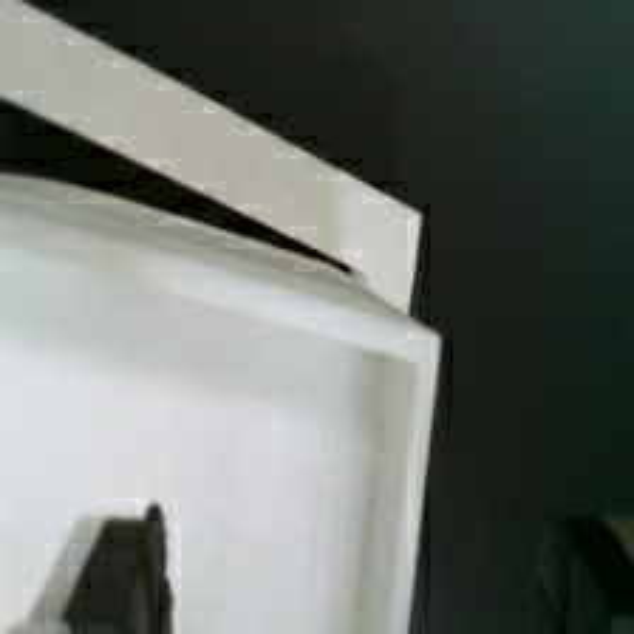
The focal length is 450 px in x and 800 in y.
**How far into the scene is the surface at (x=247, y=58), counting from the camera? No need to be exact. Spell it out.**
One hundred ninety-four millimetres

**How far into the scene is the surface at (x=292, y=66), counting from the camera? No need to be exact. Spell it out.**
One hundred ninety-eight millimetres

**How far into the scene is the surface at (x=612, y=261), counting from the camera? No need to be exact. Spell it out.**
Two hundred thirty-seven millimetres

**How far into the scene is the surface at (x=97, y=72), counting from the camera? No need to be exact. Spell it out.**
One hundred sixty-one millimetres

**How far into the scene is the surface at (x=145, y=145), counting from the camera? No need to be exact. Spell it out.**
One hundred sixty-five millimetres

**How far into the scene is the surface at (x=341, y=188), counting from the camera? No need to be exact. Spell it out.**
One hundred seventy-nine millimetres

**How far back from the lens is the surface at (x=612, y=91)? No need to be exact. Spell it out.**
Two hundred thirty millimetres

